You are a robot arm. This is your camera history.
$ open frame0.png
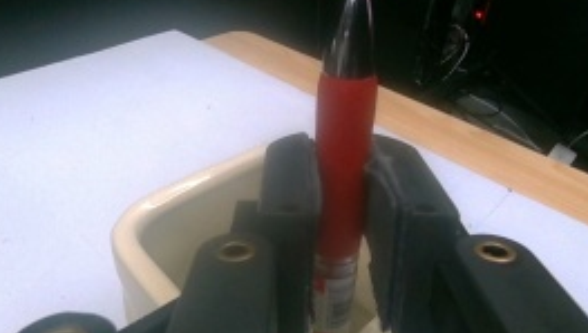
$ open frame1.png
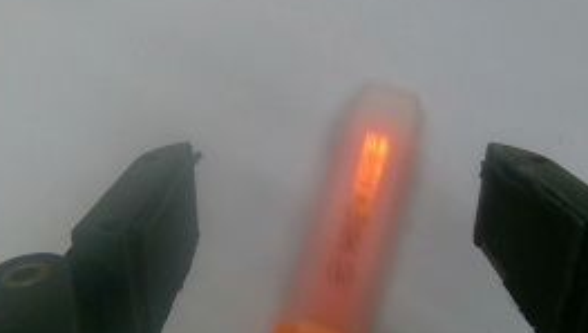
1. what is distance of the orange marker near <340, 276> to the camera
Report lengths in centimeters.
About 13.2 cm
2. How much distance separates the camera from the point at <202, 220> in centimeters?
About 15.3 cm
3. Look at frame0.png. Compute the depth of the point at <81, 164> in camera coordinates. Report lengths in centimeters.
About 33.5 cm
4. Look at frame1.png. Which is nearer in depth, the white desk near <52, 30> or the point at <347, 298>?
The point at <347, 298>
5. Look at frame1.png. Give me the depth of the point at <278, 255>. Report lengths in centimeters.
About 15.0 cm
